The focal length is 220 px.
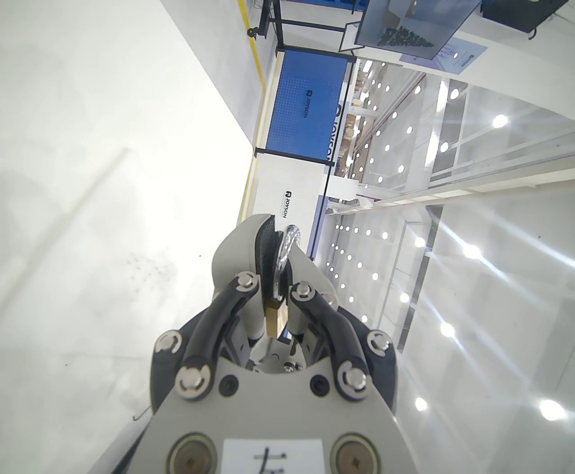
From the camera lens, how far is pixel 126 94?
0.197 m

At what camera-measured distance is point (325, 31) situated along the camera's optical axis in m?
2.477

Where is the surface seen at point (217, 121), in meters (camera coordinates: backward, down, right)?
(-0.396, -0.215, -0.116)

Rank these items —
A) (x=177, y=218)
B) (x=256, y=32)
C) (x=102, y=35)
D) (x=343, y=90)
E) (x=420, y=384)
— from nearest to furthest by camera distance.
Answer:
(x=102, y=35) → (x=177, y=218) → (x=256, y=32) → (x=343, y=90) → (x=420, y=384)

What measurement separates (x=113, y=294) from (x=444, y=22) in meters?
2.672

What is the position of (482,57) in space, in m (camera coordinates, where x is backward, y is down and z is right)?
(-2.107, -2.006, 2.260)

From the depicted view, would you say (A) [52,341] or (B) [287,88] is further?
(B) [287,88]

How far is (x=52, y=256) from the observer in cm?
16.7

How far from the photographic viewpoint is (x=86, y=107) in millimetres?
165

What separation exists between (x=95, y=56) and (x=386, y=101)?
273.55 inches

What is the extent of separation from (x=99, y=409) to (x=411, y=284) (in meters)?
5.466

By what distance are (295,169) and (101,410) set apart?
311.2cm

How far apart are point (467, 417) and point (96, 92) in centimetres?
532.4

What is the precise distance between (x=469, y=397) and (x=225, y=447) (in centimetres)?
505.4

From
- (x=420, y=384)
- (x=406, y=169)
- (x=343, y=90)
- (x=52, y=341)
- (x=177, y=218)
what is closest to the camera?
(x=52, y=341)

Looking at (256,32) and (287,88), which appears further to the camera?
(287,88)

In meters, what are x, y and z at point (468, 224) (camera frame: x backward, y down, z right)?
(-3.499, -0.207, 3.199)

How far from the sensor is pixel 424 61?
2497mm

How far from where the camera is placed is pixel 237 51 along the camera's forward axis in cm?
176.0

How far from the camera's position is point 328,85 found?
288.3cm

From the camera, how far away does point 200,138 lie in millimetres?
353

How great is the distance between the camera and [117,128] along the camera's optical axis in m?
0.199

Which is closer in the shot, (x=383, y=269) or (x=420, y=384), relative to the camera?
(x=420, y=384)
